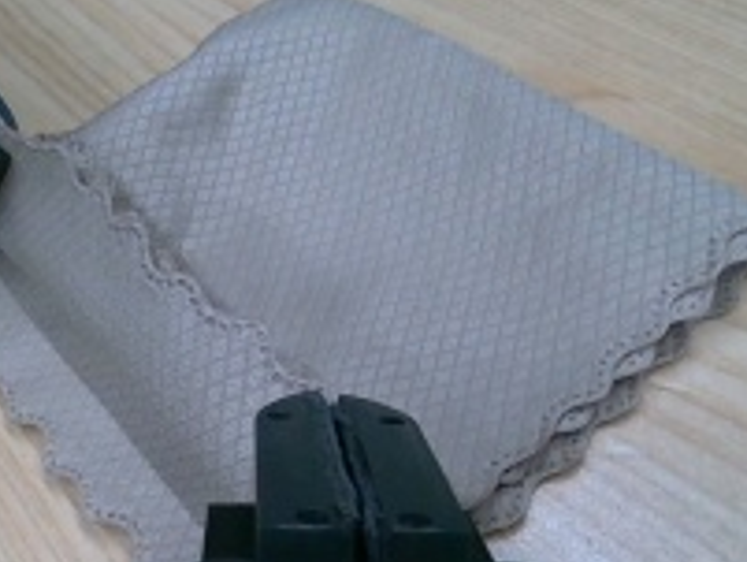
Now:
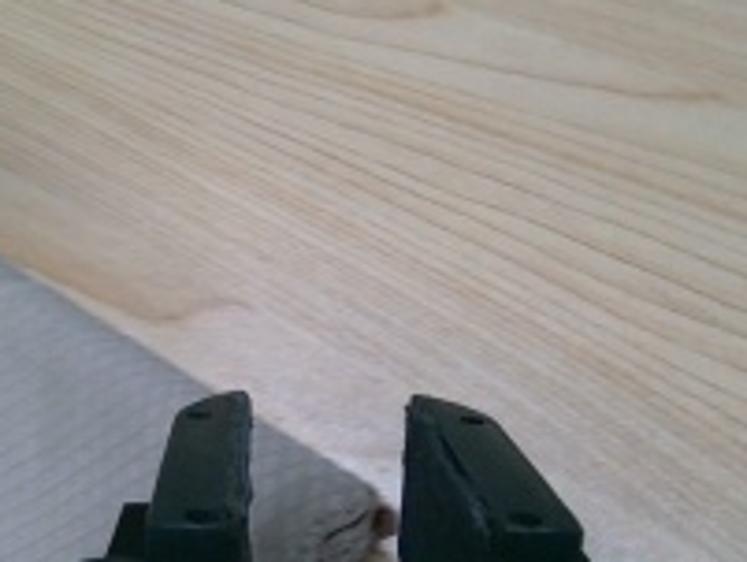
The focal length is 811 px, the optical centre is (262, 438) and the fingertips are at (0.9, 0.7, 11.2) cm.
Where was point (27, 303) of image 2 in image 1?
[455, 52]
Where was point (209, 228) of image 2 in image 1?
[589, 41]
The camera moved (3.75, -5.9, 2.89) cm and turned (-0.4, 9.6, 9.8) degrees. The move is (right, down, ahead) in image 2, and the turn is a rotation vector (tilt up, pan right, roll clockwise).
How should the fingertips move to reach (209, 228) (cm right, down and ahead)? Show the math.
Same point in image 1: (589, 41)
Lens distortion: small
Without the rotation = (589, 41) rotated by (0.4, -9.6, -9.8) degrees = (373, 15)
Disparity in y = 15 - 228 = -213 px
Pixels from centre = 15 - 438 = -423 px
Depth = (focal length · move down - pixels from centre · move ahead) / disparity = (811 · (-5.9) - (-423) · 2.89) / (-213) = (-4784.9 - (-1222.47)) / (-213) = -3562.43 / (-213) = 16.7 cm
Right of the camera = (x - centre x) · depth / focal length = (209 - 262) · 16.7 / 811 = -1.1 cm
Down from the camera = (y - centre y) · depth / focal length = (228 - 438) · 16.7 / 811 = -4.3 cm
Offset = (right, down, depth) - fingertips = (-1.1, -4.3, 16.7) - (0.9, 0.7, 11.2) = (-2.0, -5.0, 5.5) cm
If I closed now, would that point be between the fingertips? no
